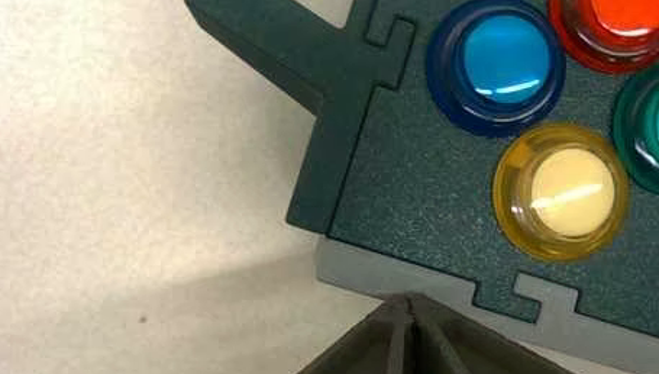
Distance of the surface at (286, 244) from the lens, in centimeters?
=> 22.9 cm
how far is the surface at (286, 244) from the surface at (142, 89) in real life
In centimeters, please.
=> 7.5 cm
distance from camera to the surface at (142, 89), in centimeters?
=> 22.8 cm
